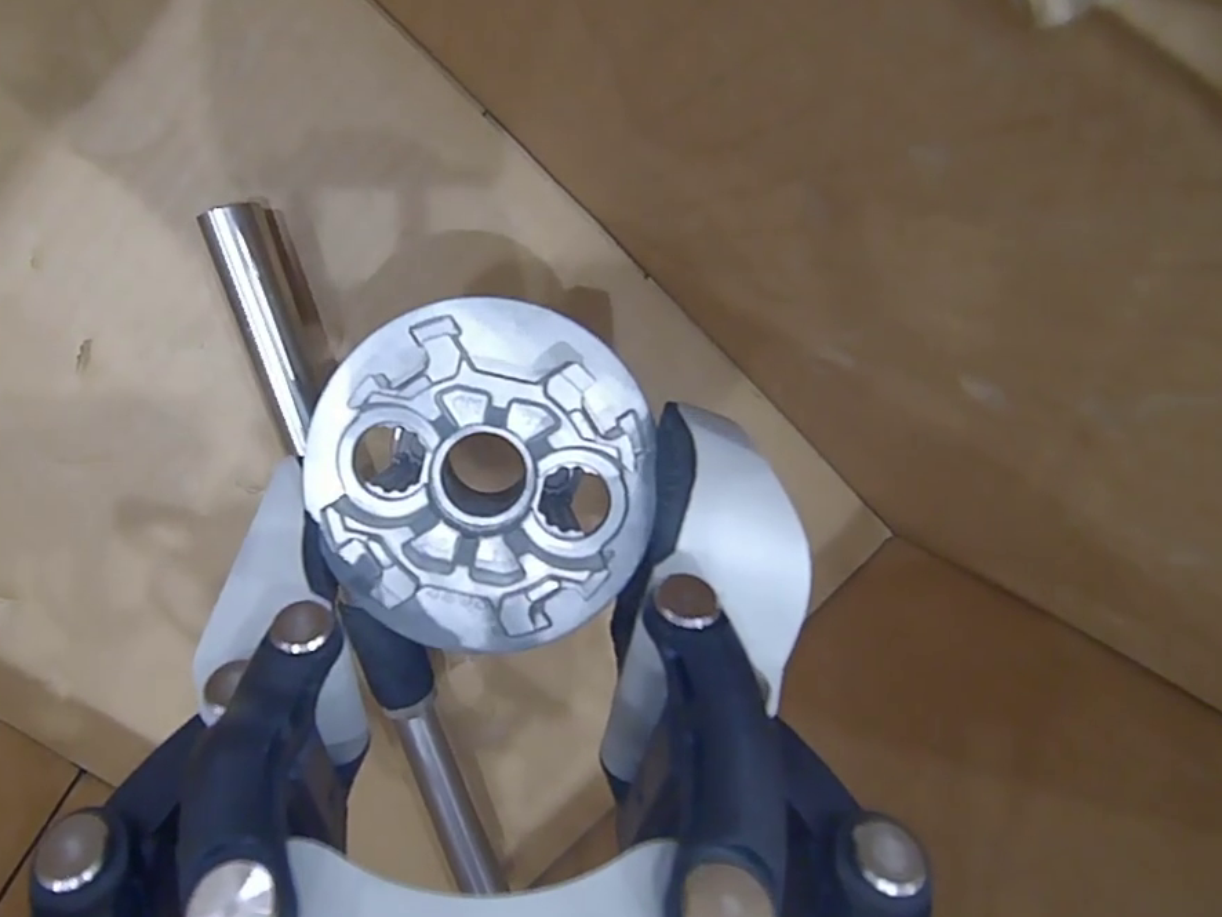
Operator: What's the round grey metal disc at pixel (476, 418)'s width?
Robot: Roughly 0.056 m.
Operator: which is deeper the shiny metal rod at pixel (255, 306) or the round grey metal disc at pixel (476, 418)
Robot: It would be the shiny metal rod.
